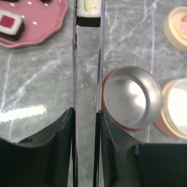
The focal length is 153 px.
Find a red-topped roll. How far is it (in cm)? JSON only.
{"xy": [7, 24], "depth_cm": 25.8}
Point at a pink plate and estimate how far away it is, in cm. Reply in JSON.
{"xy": [43, 27], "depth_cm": 29.7}
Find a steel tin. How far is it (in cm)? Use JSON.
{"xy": [133, 97], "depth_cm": 30.8}
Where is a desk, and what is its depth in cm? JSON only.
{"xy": [28, 85], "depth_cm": 27.7}
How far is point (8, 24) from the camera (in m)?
0.258
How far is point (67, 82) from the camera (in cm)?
29.4
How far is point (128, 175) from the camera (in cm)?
3.9
